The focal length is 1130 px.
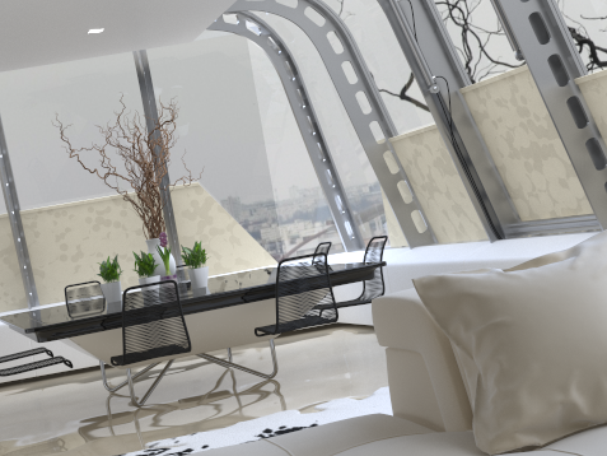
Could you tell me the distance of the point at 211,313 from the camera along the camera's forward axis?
780 centimetres

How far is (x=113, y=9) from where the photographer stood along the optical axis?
8.27 metres

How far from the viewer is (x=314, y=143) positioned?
38.3ft

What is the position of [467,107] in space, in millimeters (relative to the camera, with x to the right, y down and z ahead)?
(1257, -922, 8618)

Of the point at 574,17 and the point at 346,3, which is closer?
the point at 574,17

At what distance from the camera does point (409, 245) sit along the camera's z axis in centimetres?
1018

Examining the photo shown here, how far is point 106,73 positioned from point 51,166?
3.69 ft

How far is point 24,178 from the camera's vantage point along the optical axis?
11.5m

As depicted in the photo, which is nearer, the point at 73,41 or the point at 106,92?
the point at 73,41

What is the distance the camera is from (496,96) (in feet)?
26.7

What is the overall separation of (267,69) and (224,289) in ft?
14.1

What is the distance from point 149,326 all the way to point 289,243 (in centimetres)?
451

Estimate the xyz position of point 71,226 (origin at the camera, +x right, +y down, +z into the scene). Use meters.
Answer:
(-2.39, -0.02, 11.64)

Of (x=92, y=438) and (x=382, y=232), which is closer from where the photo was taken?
(x=92, y=438)

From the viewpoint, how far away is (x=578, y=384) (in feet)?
9.40

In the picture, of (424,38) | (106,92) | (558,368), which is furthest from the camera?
(106,92)

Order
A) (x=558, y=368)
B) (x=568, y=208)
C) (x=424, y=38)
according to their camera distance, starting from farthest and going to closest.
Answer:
(x=424, y=38), (x=568, y=208), (x=558, y=368)

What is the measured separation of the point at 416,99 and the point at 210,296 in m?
2.97

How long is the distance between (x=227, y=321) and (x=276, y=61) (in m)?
4.08

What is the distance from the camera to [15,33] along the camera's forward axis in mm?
8532

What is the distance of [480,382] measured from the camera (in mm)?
3024

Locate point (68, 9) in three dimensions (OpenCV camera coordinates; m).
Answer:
(-1.68, -1.56, 8.01)

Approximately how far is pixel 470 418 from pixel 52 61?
7.55 meters
